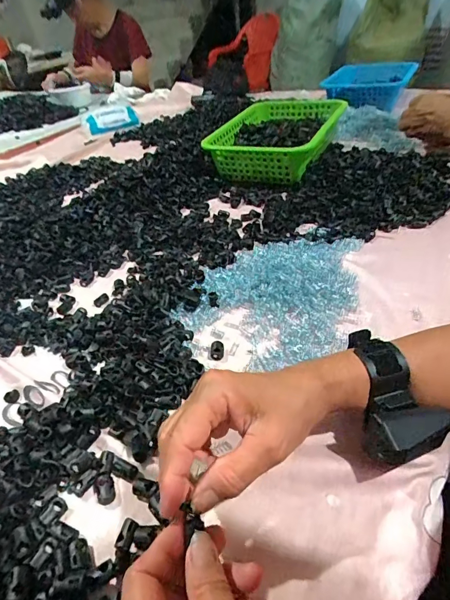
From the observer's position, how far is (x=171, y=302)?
0.463 m

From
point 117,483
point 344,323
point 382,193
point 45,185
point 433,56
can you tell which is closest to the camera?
point 117,483

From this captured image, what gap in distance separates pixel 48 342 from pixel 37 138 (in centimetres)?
89.3

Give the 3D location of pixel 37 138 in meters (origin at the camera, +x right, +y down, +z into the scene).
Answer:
(-0.532, -0.459, 1.098)

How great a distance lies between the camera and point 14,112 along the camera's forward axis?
126.2 centimetres

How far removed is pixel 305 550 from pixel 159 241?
1.446 feet

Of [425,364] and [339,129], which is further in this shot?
[339,129]

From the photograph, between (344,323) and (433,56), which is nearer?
(344,323)

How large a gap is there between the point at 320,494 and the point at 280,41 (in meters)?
2.026

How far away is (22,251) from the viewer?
565mm

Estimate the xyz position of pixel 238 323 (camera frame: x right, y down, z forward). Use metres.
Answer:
(0.015, 0.027, 0.447)

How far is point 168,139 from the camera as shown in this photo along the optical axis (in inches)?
37.35

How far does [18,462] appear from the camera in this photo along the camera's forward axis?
1.045 feet

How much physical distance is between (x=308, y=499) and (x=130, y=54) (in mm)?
1646

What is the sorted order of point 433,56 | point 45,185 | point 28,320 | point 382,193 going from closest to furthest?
point 28,320
point 382,193
point 45,185
point 433,56

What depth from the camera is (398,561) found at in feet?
0.832

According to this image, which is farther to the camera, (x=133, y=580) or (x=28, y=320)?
(x=28, y=320)

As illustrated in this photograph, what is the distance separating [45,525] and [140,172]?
0.570m

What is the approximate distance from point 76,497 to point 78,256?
14.40 inches

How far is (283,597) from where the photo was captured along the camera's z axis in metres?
0.244

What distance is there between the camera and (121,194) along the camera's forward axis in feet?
2.167

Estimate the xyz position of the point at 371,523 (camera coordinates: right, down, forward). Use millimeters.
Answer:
(103, 157, 272)

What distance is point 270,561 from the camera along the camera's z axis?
26.0 centimetres
